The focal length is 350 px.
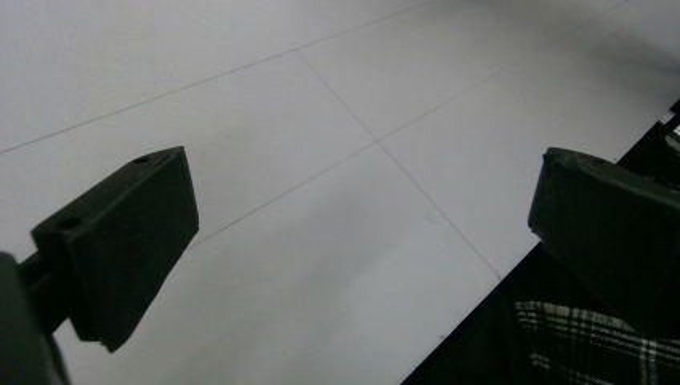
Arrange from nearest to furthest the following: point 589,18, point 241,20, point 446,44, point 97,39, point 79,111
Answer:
point 79,111
point 97,39
point 241,20
point 446,44
point 589,18

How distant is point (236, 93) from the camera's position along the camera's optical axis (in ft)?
0.72

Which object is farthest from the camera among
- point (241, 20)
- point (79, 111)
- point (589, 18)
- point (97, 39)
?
point (589, 18)

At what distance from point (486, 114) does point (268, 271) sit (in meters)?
0.19

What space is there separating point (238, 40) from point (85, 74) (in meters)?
0.10

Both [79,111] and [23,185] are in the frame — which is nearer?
[23,185]

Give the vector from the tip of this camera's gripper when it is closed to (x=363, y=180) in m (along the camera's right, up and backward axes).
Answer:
(0.009, 0.003, -0.098)

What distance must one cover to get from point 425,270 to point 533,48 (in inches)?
9.51

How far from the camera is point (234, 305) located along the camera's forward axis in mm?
159

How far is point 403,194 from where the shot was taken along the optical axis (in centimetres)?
20.7

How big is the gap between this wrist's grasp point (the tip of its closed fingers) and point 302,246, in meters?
0.08

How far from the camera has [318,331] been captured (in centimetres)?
16.1

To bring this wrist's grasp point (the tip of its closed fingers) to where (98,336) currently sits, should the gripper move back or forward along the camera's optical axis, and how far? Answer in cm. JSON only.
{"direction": "back", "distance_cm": 4.5}

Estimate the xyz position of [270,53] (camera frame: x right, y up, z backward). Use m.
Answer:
(-0.048, 0.096, -0.241)

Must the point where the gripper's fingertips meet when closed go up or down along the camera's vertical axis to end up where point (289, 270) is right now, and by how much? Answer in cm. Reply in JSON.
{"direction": "down", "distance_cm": 4.3}

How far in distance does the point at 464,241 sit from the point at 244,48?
0.625ft

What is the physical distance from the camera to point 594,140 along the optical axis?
0.26 meters

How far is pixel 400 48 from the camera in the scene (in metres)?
0.27

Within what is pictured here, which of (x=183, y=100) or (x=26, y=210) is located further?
(x=183, y=100)

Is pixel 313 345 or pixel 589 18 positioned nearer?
pixel 313 345

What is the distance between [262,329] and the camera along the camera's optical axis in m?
0.16

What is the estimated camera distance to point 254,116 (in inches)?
8.36

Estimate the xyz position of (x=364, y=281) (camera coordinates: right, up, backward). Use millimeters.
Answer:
(13, -45, -177)

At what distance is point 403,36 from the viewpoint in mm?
278

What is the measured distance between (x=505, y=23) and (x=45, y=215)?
1.209ft

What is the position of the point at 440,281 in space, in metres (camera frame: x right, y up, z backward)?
(0.053, -0.047, -0.185)

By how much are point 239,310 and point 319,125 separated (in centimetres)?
11.8
